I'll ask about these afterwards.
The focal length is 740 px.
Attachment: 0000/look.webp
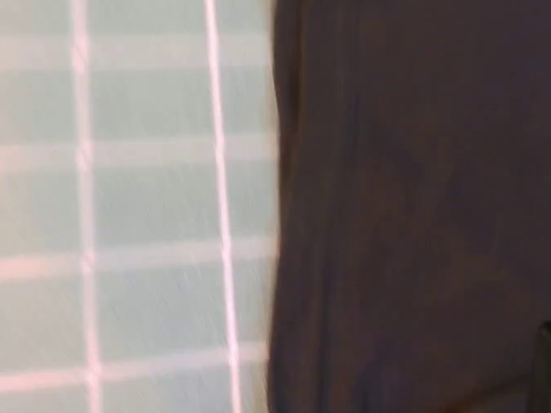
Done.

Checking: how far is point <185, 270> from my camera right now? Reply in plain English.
The range from the camera to point <185, 270> is 271mm.

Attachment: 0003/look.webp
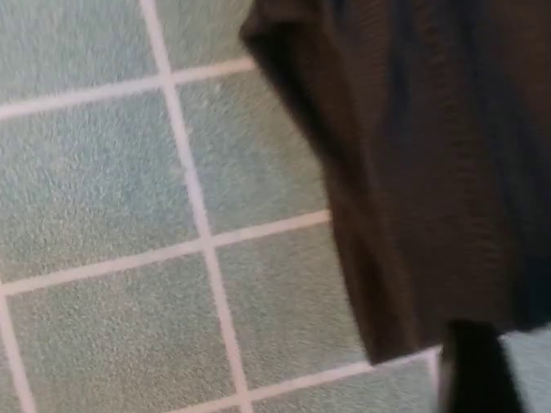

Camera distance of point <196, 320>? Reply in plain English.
Seen from the camera, point <196, 320> lies at a depth of 178mm.

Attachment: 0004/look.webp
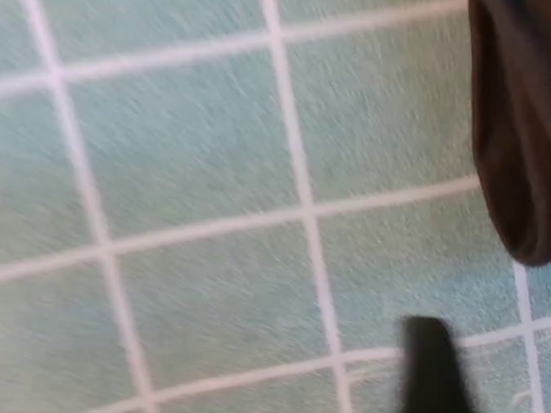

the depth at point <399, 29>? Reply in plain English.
The camera's distance to point <399, 29> comes out to 160mm.

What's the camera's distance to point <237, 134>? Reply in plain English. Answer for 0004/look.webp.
In camera coordinates, point <237, 134> has a depth of 167mm.

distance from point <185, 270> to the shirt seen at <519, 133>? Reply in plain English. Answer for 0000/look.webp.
Measured in 3D, the distance from point <185, 270> to the shirt seen at <519, 133> is 142mm.

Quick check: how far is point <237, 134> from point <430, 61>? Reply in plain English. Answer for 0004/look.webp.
The estimated distance from point <430, 61> to point <237, 134> is 46mm.

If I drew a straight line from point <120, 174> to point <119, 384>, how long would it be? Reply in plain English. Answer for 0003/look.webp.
A string stretched from point <120, 174> to point <119, 384> would measure 50mm.

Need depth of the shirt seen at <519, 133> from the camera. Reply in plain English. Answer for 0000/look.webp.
The shirt seen at <519, 133> has a depth from the camera of 292mm.

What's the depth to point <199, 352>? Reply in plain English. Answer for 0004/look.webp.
The camera sees point <199, 352> at a depth of 183mm.

